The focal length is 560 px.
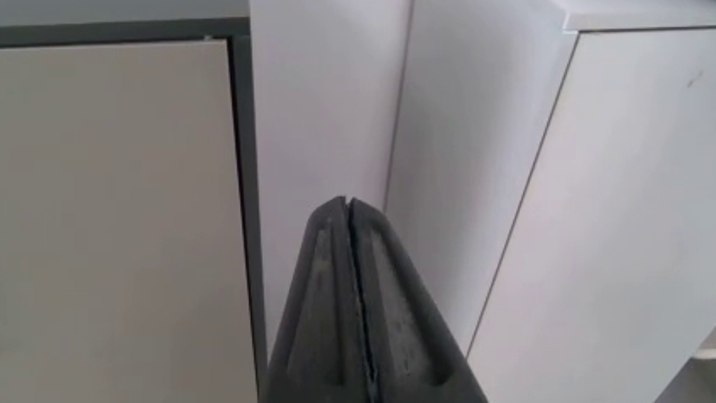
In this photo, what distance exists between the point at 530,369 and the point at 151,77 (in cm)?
42.6

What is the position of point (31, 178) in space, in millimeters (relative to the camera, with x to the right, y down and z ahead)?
(-183, -13, 294)

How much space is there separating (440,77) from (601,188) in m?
0.157

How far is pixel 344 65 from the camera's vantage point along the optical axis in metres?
0.551

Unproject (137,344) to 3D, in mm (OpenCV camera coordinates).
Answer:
(-165, 107, 394)

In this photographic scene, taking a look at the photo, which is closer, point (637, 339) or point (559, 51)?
point (559, 51)

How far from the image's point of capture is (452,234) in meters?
0.456

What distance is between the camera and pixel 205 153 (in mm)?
302

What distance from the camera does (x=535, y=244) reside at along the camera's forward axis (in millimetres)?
406

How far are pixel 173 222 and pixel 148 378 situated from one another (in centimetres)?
17.1

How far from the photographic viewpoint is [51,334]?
0.369m

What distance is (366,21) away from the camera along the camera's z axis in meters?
0.527

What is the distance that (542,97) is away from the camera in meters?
0.324

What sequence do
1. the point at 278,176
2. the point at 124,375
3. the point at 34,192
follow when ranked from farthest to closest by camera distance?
the point at 278,176 > the point at 124,375 > the point at 34,192

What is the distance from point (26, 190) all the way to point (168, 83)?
109 mm

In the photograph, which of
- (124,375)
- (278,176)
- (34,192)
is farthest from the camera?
(278,176)

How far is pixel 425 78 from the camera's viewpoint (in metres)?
0.498

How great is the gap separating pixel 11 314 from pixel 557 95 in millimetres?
372

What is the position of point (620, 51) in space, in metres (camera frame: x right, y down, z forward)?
(0.139, -0.080, 0.316)

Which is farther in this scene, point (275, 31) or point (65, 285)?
point (275, 31)

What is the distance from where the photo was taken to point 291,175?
0.629m

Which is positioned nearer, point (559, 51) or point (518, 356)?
point (559, 51)
